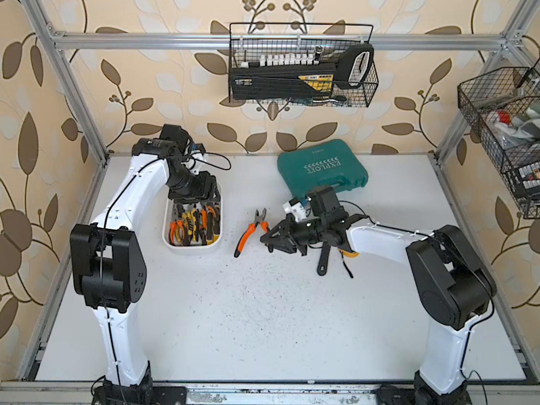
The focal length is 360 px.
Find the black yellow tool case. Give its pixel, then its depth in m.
(249, 82), 0.846 m
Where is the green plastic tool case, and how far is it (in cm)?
(330, 166), 113.3 cm
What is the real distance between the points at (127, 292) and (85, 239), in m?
0.100
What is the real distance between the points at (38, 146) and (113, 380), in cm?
61.0
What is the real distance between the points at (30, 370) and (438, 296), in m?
0.879
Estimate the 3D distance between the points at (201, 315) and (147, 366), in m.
0.225
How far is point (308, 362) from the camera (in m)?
0.822
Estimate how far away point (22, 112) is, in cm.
85.8
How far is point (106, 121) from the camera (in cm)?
116.8
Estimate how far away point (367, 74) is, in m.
0.902
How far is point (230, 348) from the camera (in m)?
0.839
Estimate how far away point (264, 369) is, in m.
0.809
